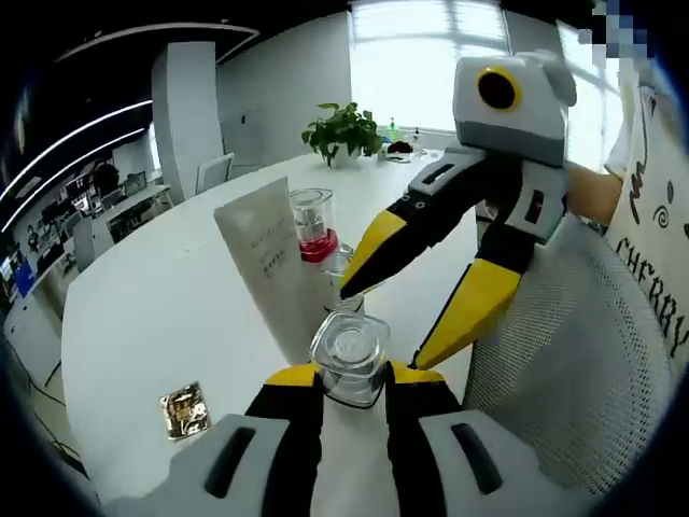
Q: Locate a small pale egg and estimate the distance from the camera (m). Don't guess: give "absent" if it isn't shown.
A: absent
Q: The gold sachet — depth? Reply in plain English. Don't guess: give "absent" if it isn't shown.
A: Seen from the camera, the gold sachet lies at a depth of 0.156 metres.
